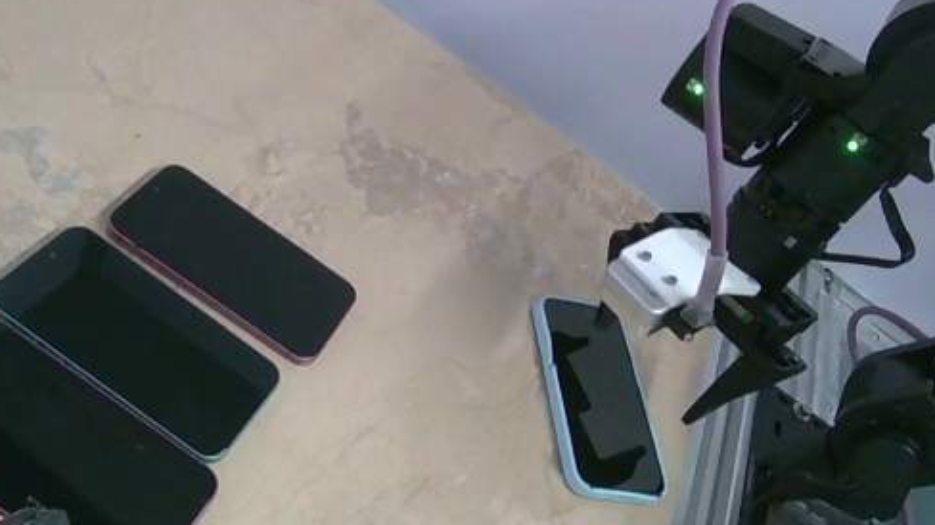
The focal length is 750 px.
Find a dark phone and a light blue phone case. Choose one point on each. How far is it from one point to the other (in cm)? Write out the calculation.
Dark phone: at (79, 294), depth ≈ 39.6 cm
Light blue phone case: at (577, 481), depth ≈ 46.7 cm
Offset in the image plane ≈ 30.4 cm
Depth offset = 46.7 − 39.6 = 7.1 cm
Straight-line distance = √(offset in the image plane² + depth offset²) = √(30.4² + 7.1²) = 31.2 cm
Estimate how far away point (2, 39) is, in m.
0.488
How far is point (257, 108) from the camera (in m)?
0.553
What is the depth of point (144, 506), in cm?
34.8
